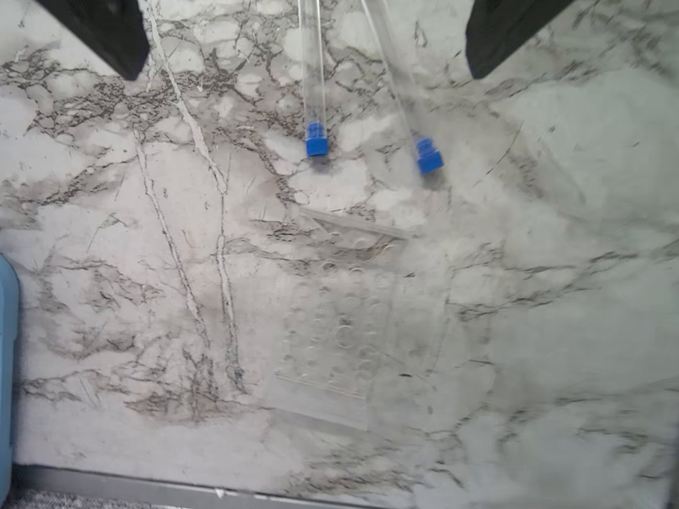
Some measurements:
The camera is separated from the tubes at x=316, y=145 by 225 mm.
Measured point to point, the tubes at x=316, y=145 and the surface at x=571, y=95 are 175 mm apart.
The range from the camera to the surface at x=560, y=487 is 276 mm.
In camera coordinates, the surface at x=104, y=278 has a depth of 251 mm.
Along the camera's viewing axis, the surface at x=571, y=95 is 234 mm out.
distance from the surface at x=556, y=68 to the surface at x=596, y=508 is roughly 309 mm
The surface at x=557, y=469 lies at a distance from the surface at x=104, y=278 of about 386 mm.
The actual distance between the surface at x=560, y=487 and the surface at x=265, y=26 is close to 395 mm.
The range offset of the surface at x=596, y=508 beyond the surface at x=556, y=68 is 47 mm.
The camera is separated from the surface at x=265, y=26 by 225 mm.
